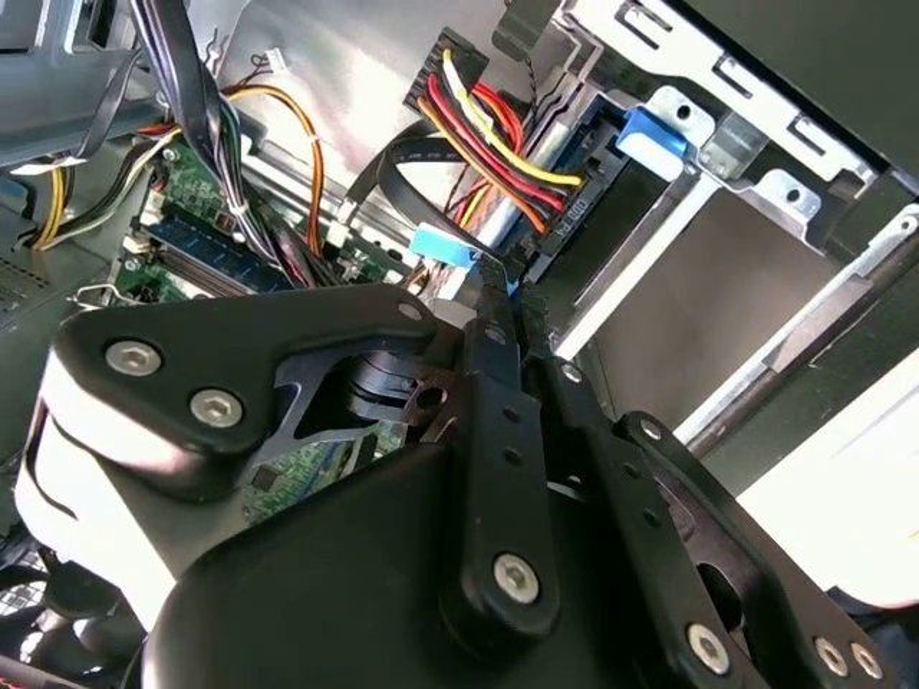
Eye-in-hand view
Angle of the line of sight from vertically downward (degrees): 28 degrees
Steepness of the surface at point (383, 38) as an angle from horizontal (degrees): 0 degrees
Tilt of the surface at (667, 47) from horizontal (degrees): 8 degrees
